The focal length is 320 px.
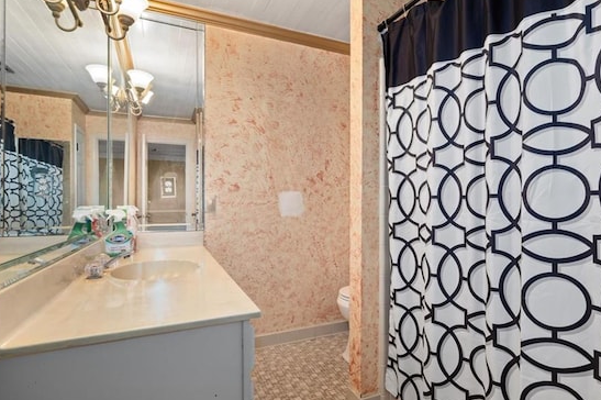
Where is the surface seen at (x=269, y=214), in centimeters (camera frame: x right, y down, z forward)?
(-23, 11, 245)

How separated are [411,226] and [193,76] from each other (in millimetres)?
1821

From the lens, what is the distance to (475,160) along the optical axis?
1128mm

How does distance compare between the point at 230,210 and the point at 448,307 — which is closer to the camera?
the point at 448,307

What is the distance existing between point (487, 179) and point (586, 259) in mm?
351

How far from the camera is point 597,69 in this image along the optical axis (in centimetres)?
78

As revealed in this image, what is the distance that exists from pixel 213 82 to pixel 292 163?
0.81m

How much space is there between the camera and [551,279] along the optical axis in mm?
853

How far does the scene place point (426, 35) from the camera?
4.50 ft

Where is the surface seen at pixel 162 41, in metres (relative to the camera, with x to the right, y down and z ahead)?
(-0.95, -1.09, 2.24)

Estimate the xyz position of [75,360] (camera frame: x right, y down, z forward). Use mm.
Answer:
(-570, 409, 834)

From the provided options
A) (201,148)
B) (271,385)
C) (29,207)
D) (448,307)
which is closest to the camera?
(29,207)

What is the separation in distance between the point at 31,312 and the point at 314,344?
1903 millimetres

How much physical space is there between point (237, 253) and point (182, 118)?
1040mm

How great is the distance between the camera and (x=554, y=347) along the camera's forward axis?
2.78ft

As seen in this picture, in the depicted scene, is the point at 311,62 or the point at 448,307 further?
the point at 311,62

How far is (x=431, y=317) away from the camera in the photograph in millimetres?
1297

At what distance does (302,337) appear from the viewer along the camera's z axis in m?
2.50

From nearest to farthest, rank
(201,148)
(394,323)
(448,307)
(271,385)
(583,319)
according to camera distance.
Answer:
(583,319)
(448,307)
(394,323)
(271,385)
(201,148)

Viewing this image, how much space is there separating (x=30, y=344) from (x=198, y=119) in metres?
1.75

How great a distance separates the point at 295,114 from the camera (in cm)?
251

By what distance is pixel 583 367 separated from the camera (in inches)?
31.5
